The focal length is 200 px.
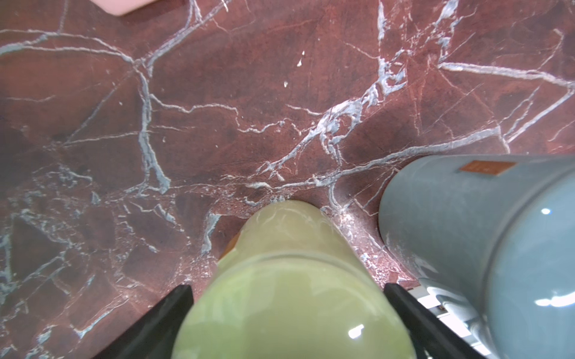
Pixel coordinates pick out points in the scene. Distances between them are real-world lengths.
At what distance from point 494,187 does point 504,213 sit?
0.041 feet

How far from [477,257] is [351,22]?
5.44 inches

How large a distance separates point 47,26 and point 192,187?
0.133m

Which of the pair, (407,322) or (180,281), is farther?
(180,281)

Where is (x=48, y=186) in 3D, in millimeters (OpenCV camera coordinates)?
(-171, 5, 144)

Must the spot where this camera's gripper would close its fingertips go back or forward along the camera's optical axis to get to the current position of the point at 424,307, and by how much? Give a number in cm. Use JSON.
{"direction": "back", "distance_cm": 2.0}

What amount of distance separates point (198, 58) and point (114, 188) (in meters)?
0.104

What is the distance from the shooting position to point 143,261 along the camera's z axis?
15.1 centimetres

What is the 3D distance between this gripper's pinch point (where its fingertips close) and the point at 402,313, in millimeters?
48

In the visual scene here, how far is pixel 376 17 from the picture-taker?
0.131 metres

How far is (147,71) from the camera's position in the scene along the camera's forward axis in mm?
135

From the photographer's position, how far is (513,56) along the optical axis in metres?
0.134

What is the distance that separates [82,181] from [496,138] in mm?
294

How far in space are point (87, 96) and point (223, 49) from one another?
0.319ft

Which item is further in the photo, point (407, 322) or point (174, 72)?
point (174, 72)

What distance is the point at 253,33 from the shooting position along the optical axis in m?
0.132

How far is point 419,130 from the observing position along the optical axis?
5.50 inches

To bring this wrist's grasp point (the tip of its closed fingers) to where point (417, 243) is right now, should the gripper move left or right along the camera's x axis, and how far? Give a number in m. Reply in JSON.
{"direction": "right", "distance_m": 0.066}

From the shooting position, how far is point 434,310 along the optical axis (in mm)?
151

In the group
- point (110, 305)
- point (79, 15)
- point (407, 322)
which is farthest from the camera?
point (110, 305)

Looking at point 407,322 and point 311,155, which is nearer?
point 407,322

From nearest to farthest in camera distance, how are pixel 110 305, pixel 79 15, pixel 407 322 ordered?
pixel 407 322 < pixel 79 15 < pixel 110 305

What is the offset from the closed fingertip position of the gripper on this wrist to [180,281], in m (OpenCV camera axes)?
(-0.081, 0.023, 0.057)

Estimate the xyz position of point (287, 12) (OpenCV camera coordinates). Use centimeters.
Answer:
(0.0, -10.1, 13.1)

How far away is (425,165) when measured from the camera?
0.122m

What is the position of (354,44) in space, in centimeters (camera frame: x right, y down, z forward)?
(4.5, -8.3, 13.3)

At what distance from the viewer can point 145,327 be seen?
0.220 ft
